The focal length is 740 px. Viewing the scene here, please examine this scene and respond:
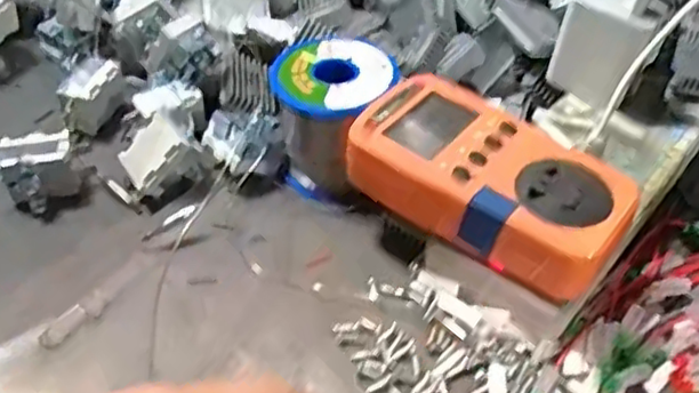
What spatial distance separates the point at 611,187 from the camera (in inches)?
12.67

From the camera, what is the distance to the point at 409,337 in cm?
34.2

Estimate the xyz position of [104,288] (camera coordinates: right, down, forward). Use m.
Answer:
(-0.118, 0.044, 0.355)

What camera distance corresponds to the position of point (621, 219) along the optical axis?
1.024 ft

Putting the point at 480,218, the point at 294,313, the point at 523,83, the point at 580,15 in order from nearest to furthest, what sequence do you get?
1. the point at 480,218
2. the point at 294,313
3. the point at 580,15
4. the point at 523,83

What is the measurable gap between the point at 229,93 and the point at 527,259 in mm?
212

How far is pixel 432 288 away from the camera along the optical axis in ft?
1.18

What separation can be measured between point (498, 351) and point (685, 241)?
5.11 inches

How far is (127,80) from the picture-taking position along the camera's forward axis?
0.45 metres

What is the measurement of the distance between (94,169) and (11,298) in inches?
3.52

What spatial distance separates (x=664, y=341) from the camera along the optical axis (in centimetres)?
34.1

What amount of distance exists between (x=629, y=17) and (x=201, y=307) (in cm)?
26.4

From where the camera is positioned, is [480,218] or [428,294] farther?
[428,294]

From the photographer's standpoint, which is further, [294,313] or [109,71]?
[109,71]

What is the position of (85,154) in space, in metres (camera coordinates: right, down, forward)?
(-0.146, -0.023, 0.408)

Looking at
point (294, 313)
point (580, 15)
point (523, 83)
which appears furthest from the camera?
point (523, 83)

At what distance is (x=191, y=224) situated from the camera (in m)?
0.38

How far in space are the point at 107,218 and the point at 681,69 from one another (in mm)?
331

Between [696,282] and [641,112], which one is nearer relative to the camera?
[696,282]

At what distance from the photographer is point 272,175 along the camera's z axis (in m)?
0.41

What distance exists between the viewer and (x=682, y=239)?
38.8 centimetres

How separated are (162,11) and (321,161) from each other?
0.15 meters

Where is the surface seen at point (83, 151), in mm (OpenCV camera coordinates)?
(-147, -25, 407)
